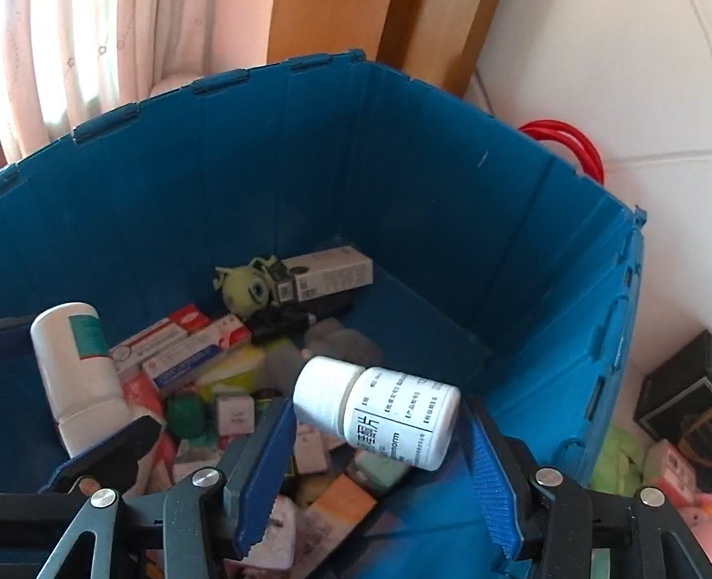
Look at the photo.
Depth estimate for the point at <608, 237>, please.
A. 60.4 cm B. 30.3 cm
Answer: B. 30.3 cm
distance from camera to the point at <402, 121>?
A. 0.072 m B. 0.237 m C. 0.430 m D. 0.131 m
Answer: C. 0.430 m
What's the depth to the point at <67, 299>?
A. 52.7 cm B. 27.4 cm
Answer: B. 27.4 cm
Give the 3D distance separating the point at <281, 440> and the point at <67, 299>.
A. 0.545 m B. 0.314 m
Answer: B. 0.314 m
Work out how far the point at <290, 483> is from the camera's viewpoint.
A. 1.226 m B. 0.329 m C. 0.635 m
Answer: B. 0.329 m
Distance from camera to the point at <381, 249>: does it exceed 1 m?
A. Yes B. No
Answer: B. No
